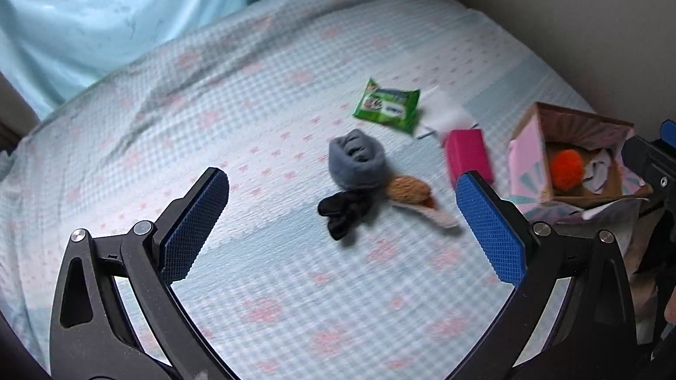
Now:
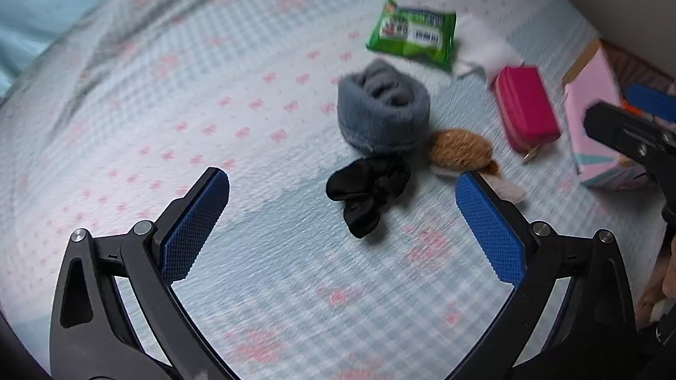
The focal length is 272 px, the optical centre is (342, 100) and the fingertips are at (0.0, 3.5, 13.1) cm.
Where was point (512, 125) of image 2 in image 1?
[453, 173]
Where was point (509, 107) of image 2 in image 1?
[451, 160]
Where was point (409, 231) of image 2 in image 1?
[370, 240]
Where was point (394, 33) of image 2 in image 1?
[372, 107]
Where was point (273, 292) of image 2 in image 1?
[280, 273]
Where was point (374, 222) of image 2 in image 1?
[346, 230]
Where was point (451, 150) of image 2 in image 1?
[397, 189]
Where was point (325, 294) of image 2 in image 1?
[313, 276]
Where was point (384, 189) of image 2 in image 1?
[354, 211]
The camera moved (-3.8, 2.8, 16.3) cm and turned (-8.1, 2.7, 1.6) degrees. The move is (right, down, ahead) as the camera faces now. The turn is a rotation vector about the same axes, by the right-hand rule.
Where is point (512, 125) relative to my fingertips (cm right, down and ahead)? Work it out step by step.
Same point in image 1: (453, 173)
Lens distortion: too large to triangulate
Depth by eye ≈ 28.5 cm
Right of the camera ≈ 20.7 cm
Down from the camera ≈ 3.0 cm
Offset = (right, down, depth) - fingertips = (20.7, 3.0, 28.5) - (0.0, 3.5, 13.1) = (20.7, -0.5, 15.4) cm
Between the fingers? no
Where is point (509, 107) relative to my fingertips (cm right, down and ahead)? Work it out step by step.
Same point in image 1: (451, 160)
Lens distortion: too large to triangulate
Depth by eye ≈ 29.4 cm
Right of the camera ≈ 20.9 cm
Down from the camera ≈ 0.9 cm
Offset = (right, down, depth) - fingertips = (20.9, 0.9, 29.4) - (0.0, 3.5, 13.1) = (20.9, -2.6, 16.3) cm
Between the fingers? no
